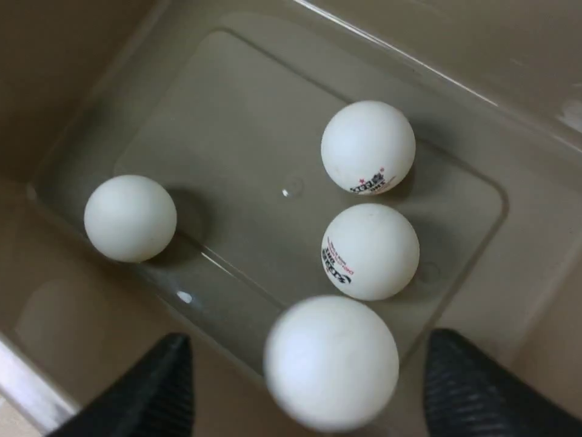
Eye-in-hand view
Ignore everything else; how wide is the white ball @ (130, 216) (centimeters)? Reply in plain English.
Answer: The breadth of the white ball @ (130, 216) is about 3.9 centimetres.
Tell me the distance between the camera and the white ball @ (130, 216). [centimeters] Reply in plain English.
Answer: Along the camera's viewing axis, the white ball @ (130, 216) is 23.4 centimetres out.
